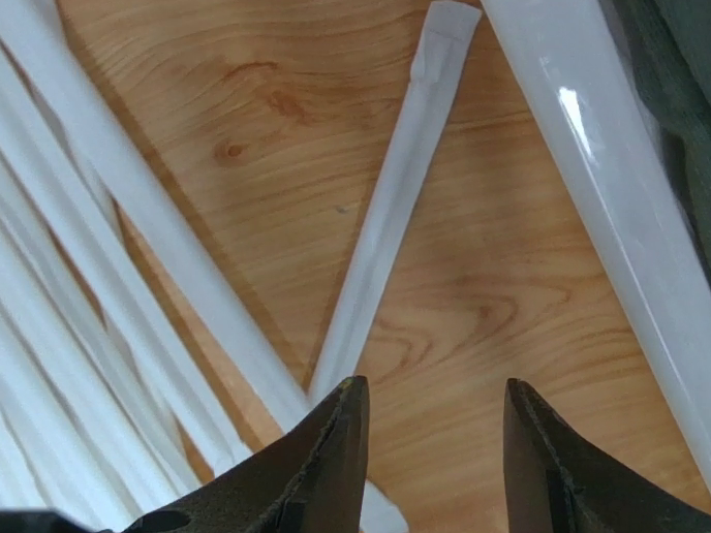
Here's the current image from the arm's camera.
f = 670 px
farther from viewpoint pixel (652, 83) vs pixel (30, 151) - Pixel (30, 151).
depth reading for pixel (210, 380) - 8.0 inches.
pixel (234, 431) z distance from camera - 8.2 inches.
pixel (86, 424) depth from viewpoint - 7.9 inches.
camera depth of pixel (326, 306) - 8.0 inches.
